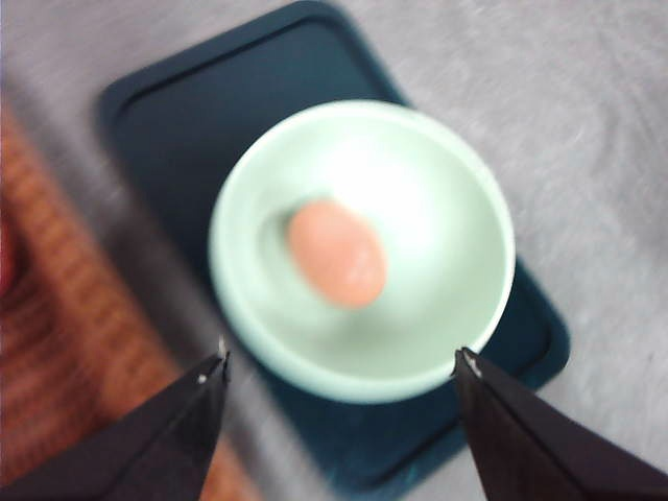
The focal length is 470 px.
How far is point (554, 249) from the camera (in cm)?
29.6
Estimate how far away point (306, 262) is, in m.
0.264
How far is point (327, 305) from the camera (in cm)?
26.2
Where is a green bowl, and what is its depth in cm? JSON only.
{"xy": [400, 169], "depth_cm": 25.6}
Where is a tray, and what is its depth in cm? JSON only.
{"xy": [180, 120], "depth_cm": 26.9}
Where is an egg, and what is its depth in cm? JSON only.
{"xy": [335, 247], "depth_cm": 26.8}
